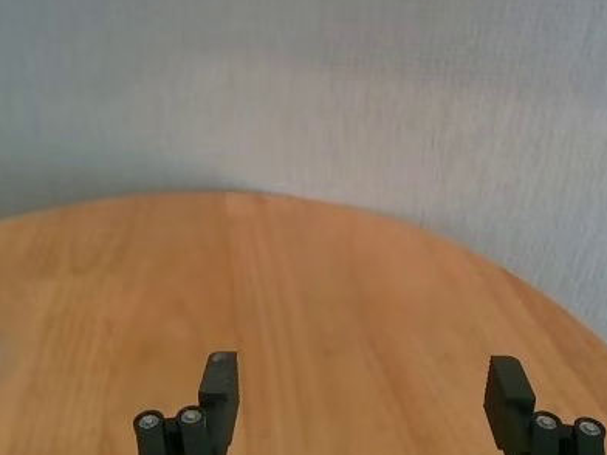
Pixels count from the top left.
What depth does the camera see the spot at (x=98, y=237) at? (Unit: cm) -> 48.7cm, roughly.
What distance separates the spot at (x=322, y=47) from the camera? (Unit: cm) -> It's 46.1cm away.
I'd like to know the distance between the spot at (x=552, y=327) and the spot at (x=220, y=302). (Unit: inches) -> About 8.6in, straight-line.
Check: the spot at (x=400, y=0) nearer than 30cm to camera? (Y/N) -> N
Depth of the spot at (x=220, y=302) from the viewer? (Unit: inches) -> Looks like 16.5in.
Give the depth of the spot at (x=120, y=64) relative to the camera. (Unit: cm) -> Maybe 53.1cm.
